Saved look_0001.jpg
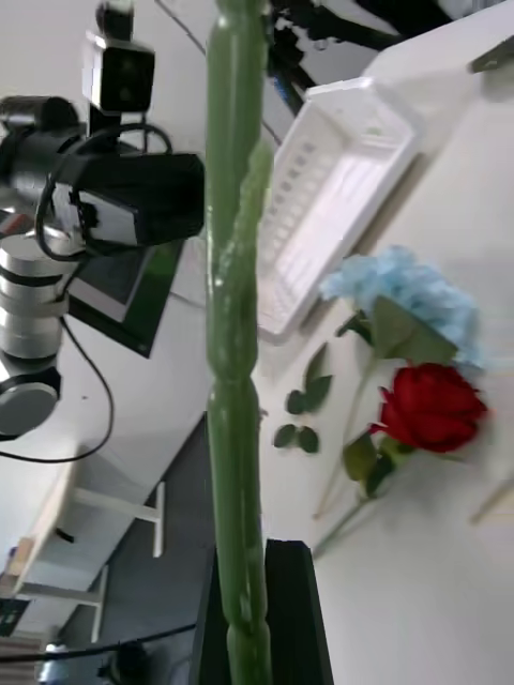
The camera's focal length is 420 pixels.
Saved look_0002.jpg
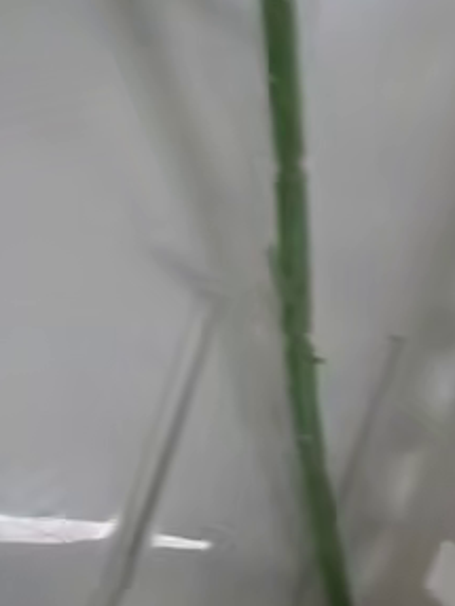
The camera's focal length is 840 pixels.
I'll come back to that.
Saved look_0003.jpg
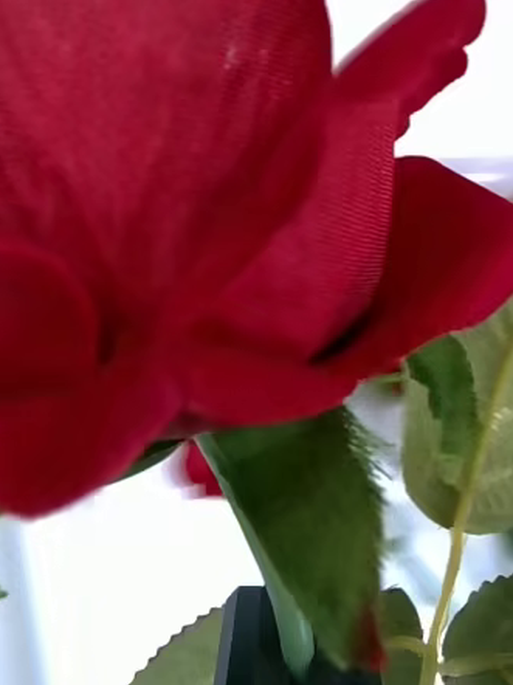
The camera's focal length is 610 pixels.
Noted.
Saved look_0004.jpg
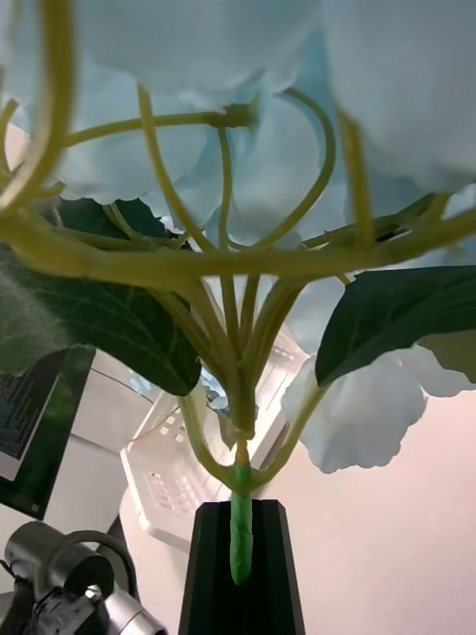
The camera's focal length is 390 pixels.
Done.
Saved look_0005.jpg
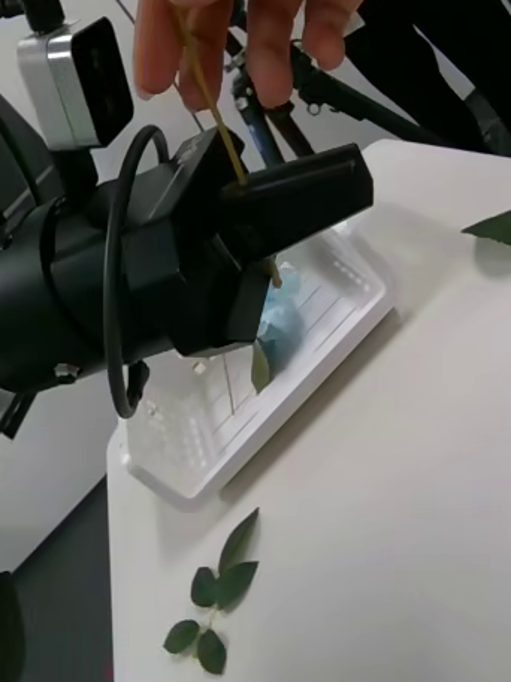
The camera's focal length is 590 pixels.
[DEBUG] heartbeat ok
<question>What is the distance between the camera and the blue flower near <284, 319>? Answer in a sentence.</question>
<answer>I'd estimate 74.9 centimeters.</answer>
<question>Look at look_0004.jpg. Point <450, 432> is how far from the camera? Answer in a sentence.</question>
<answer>Point <450, 432> sits about 41.2 centimeters away.</answer>
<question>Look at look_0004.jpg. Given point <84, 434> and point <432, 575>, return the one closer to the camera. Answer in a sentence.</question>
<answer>Point <432, 575> is closest.</answer>
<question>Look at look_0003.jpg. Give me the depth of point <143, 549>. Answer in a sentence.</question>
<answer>The camera is 28.2 centimeters from point <143, 549>.</answer>
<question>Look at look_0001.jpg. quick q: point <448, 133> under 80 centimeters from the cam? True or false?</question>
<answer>True</answer>
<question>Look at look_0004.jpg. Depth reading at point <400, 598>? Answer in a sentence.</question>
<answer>That's 36.8 centimeters.</answer>
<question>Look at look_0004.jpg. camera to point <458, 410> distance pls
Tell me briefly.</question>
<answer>41.7 centimeters.</answer>
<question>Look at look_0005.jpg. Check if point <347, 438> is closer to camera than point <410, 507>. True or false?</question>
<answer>False</answer>
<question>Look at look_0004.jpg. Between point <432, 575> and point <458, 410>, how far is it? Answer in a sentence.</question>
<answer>I'd say 16.3 centimeters.</answer>
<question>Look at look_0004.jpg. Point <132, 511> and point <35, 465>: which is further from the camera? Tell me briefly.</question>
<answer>Point <35, 465>, by depth.</answer>
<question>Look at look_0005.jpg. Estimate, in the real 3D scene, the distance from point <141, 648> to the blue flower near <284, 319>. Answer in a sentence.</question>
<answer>That's roughly 40.4 centimeters.</answer>
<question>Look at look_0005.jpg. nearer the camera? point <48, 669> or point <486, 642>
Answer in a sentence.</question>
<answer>Point <486, 642> is nearer the lens.</answer>
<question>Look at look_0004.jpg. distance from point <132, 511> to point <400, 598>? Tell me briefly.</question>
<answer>Roughly 65.7 centimeters in a straight line.</answer>
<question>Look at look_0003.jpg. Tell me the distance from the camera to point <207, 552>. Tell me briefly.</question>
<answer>28.9 centimeters from the camera.</answer>
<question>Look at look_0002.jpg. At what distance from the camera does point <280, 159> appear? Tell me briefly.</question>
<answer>15.6 centimeters.</answer>
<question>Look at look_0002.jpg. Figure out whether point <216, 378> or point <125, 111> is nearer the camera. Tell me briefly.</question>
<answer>Looks like point <125, 111>.</answer>
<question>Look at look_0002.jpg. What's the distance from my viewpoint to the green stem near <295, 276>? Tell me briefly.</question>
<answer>Roughly 16.5 centimeters.</answer>
